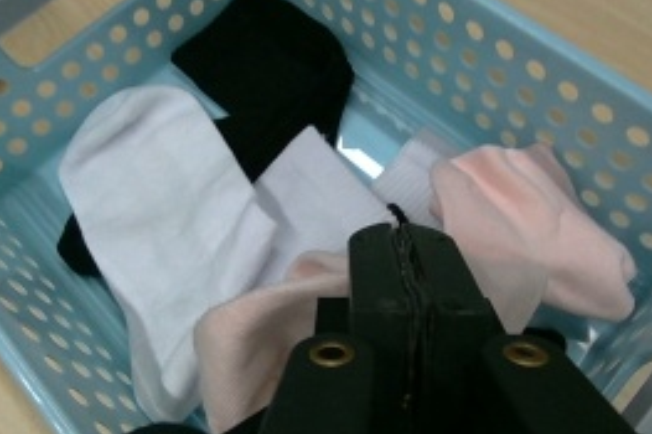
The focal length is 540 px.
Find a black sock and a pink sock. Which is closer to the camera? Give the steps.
Black sock: at (273, 68), depth ≈ 29.3 cm
Pink sock: at (529, 217), depth ≈ 21.4 cm
Compare the depths: 21.4 < 29.3
Closer to the camera: pink sock
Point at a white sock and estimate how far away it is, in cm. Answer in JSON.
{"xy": [157, 207], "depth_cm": 25.8}
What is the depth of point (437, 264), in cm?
9.3
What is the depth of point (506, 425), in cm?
6.4
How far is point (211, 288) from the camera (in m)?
0.22
